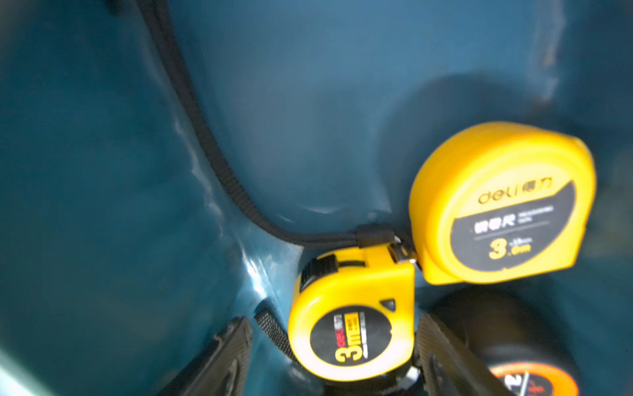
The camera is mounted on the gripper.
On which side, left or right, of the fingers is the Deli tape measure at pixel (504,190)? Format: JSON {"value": "right"}
